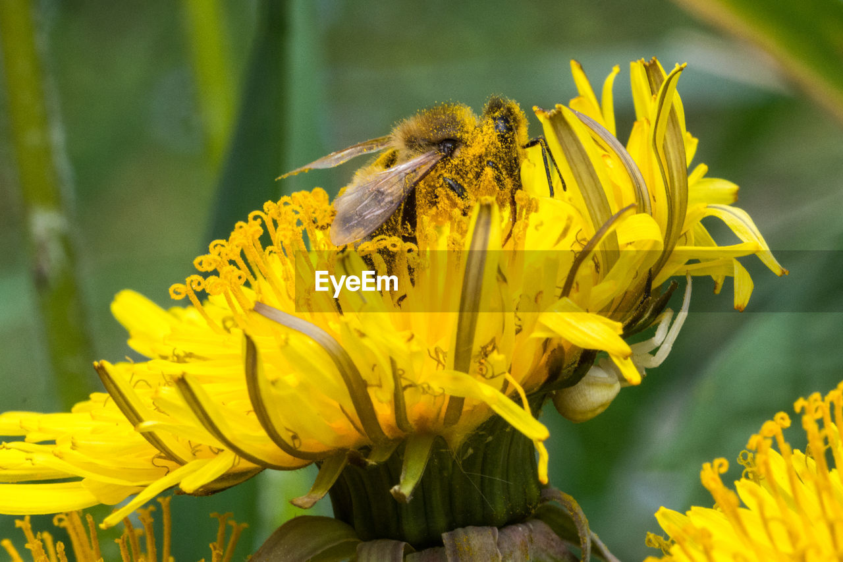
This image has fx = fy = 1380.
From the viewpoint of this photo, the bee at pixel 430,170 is 8 cm away.
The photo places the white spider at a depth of 7 cm.
